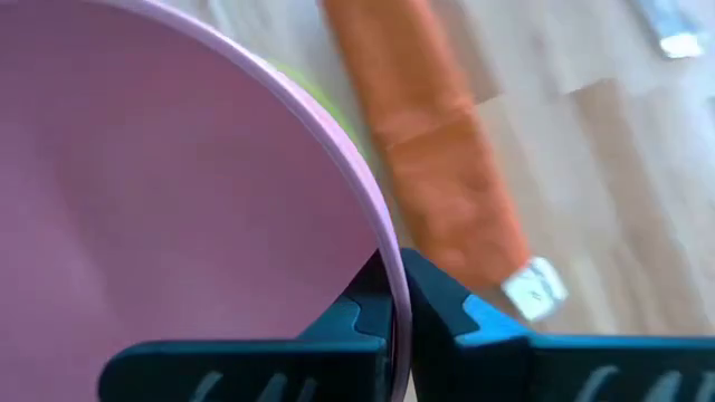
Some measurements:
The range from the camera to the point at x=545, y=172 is 27 cm.
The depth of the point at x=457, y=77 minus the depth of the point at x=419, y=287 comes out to 18 cm.
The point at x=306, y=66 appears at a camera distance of 28 cm.
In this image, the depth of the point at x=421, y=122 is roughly 26 cm.
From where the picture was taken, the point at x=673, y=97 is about 27 cm away.
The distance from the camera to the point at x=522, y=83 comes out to 27 cm.
